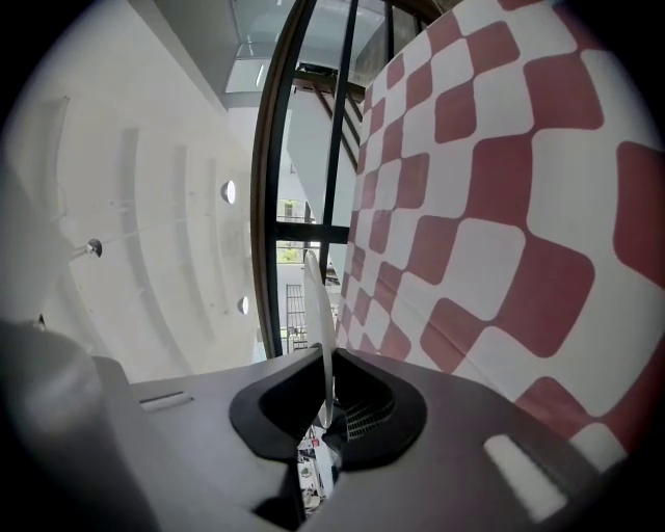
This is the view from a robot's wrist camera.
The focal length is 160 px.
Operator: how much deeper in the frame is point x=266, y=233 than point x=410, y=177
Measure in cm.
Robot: 23.1
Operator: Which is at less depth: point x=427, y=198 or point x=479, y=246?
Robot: point x=479, y=246
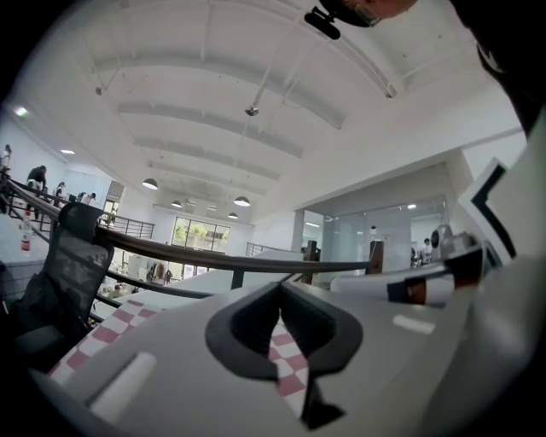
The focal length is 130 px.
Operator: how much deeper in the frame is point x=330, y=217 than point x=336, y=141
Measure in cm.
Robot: 218.2
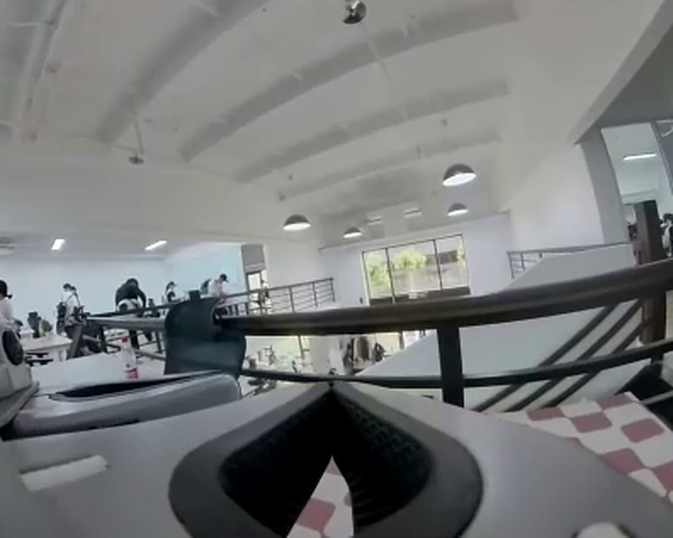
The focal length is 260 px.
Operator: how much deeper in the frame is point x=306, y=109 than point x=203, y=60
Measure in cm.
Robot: 117.4
